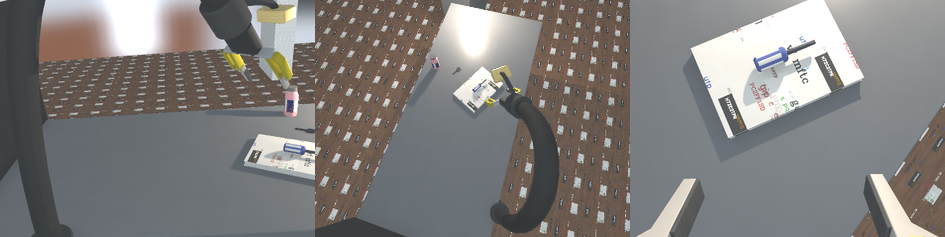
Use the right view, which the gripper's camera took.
Quick sanity check: the screwdriver at (777, 57) more than 0.2 m out from the camera?
yes

Quick sanity check: the book at (782, 83) more than 0.24 m out from the camera?
yes

Quick sanity check: the surface at (681, 174) more than 0.24 m out from the camera?
yes

Quick sanity check: the surface at (834, 77) more than 0.2 m out from the camera?
yes

Quick sanity check: the surface at (643, 49) more than 0.8 m out from the camera?
no

Quick sanity check: the surface at (765, 149) more than 0.2 m out from the camera?
yes

